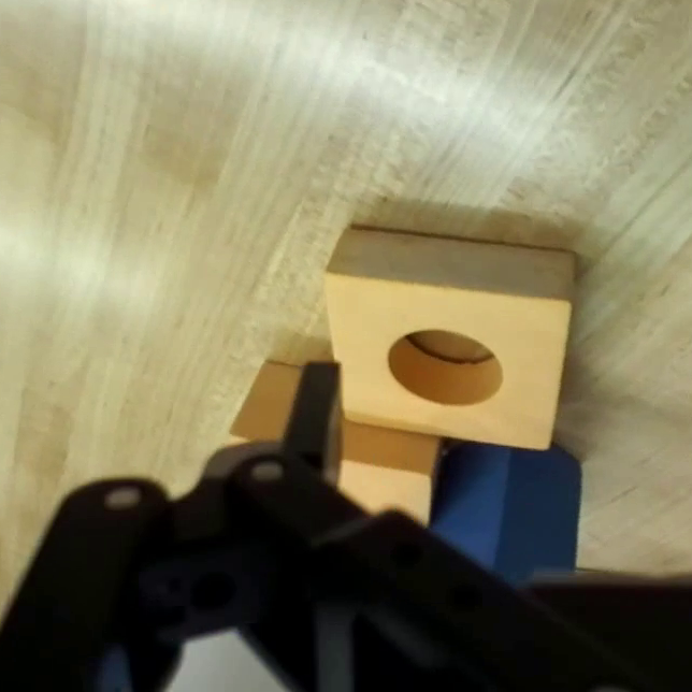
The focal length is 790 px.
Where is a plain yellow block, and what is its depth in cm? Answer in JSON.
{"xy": [449, 306], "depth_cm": 23.7}
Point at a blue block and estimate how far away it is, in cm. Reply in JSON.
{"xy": [506, 496], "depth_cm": 27.8}
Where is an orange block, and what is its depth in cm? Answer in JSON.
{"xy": [387, 467], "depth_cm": 27.9}
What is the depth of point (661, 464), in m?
0.303
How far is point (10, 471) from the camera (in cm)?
42.9
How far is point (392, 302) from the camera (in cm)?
24.0
